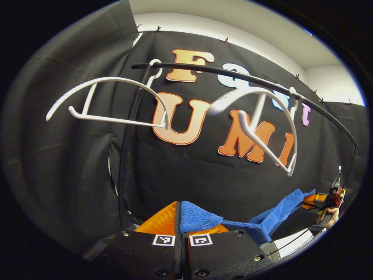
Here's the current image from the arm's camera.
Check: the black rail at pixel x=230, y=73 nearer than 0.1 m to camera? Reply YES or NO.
NO
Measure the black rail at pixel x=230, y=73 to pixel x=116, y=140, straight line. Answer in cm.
72.2
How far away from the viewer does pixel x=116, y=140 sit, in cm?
69.0
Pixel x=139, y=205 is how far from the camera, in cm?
82.2
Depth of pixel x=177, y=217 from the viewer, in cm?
9.4
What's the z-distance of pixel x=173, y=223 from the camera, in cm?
8.7
